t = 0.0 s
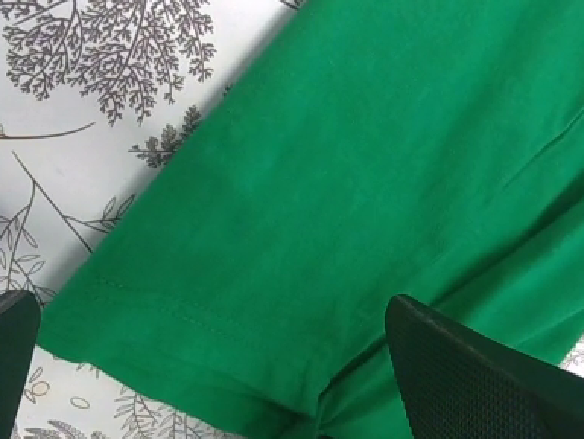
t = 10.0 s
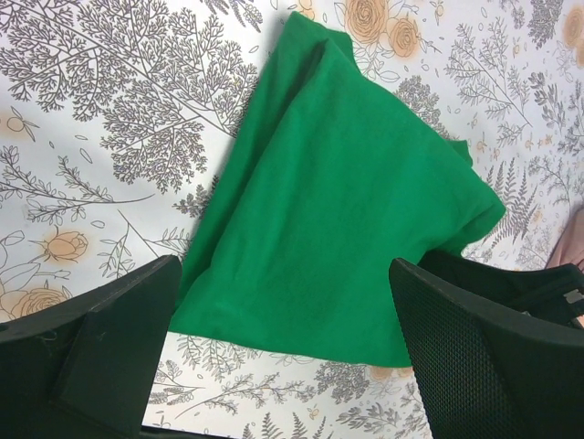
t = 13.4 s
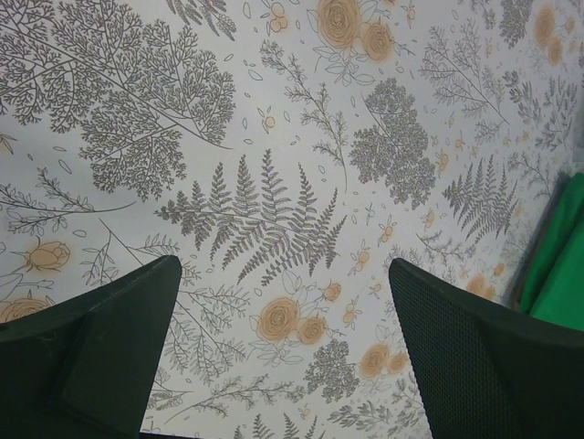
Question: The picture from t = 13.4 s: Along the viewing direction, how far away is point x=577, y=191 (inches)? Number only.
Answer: 18.8

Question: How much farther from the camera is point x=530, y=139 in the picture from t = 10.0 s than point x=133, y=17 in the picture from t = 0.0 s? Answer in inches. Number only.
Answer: 9.8

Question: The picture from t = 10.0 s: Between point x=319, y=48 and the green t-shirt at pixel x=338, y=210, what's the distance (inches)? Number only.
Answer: 4.3

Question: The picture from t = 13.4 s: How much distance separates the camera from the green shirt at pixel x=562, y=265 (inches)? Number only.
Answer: 18.1

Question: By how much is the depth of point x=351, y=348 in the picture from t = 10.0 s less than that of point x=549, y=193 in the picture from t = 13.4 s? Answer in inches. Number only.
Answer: 7.0

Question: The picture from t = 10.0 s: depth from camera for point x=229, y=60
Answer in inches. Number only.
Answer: 8.5

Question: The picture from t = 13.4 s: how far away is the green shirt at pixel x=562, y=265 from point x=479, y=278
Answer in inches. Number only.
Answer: 4.4

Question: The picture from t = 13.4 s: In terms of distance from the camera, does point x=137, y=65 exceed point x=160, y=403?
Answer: no

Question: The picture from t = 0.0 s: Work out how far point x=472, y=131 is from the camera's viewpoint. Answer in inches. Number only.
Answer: 8.4

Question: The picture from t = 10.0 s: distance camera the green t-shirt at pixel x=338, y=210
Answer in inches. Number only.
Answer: 10.4

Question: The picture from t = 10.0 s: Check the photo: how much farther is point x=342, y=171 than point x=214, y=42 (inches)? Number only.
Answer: 1.8

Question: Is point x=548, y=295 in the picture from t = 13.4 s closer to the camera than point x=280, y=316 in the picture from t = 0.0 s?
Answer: no

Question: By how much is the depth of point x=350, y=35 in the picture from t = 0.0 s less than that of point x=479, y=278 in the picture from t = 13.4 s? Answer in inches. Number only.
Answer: 11.0

